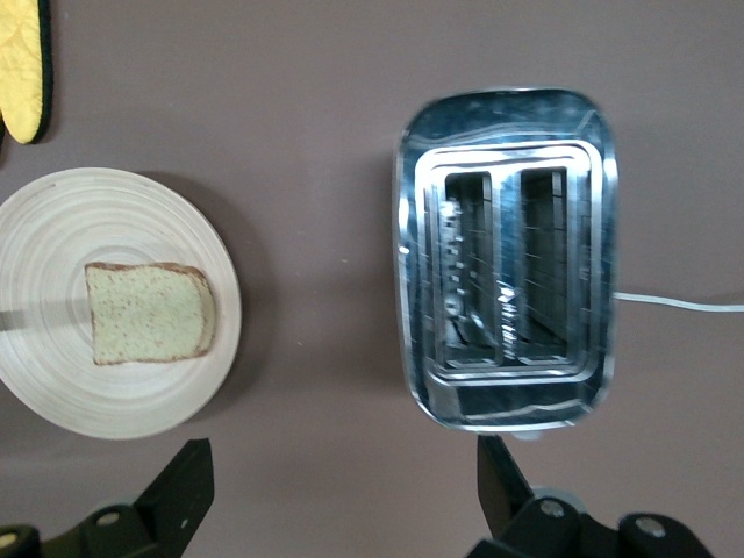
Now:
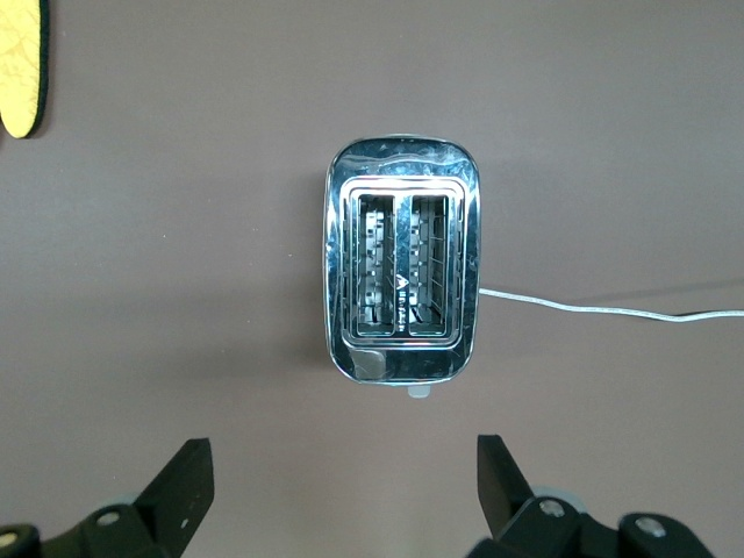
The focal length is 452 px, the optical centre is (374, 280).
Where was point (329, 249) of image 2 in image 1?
[405, 252]
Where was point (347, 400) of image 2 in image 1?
[422, 433]
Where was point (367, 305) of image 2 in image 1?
[448, 319]
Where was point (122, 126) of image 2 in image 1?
[139, 119]
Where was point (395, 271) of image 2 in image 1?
[495, 275]
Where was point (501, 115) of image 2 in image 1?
[605, 63]
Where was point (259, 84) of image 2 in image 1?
[296, 52]
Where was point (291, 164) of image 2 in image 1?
[339, 148]
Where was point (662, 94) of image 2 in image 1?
out of view
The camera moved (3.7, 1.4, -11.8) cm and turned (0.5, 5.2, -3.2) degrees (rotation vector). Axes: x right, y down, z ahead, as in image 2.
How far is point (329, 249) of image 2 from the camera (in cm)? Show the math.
Match in image 1: (405, 252)
Lens distortion: small
Without the rotation = (405, 252) rotated by (-0.5, -5.2, 3.2) degrees = (365, 257)
Parallax in x = 365 − 329 = 36 px
Pixels from centre = 365 − 374 = -9 px
Depth = (focal length × move right − pixels from centre × move ahead) ÷ parallax = (452 × 3.7 − (-9) × (-11.8)) ÷ 36 = (1672.4 − 106.2) ÷ 36 = 1566.2 ÷ 36 = 43.5 cm
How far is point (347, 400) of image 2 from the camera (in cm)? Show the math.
Match in image 1: (422, 433)
Lens distortion: small
Without the rotation = (422, 433) rotated by (-0.5, -5.2, 3.2) degrees = (372, 438)
Parallax in y = 438 − 400 = 38 px
Pixels from centre = 438 − 280 = 158 px
Depth = (focal length × move down − pixels from centre × move ahead) ÷ parallax = (452 × 1.4 − 158 × (-11.8)) ÷ 38 = (632.8 − (-1864.4)) ÷ 38 = 2497.2 ÷ 38 = 65.7 cm
